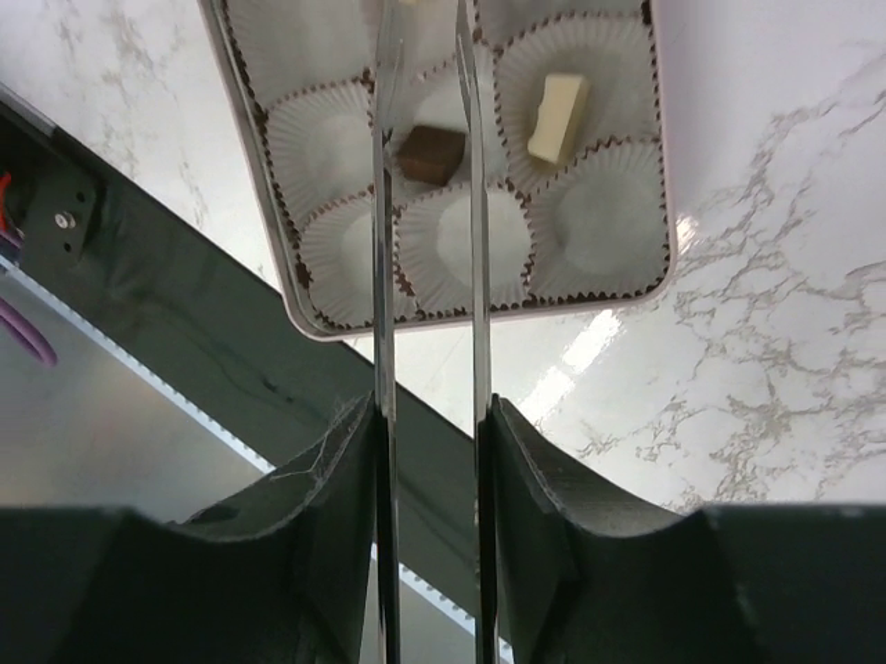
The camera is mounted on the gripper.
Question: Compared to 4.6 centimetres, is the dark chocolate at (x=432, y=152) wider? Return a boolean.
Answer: False

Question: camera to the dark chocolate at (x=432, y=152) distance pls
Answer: ~253 millimetres.

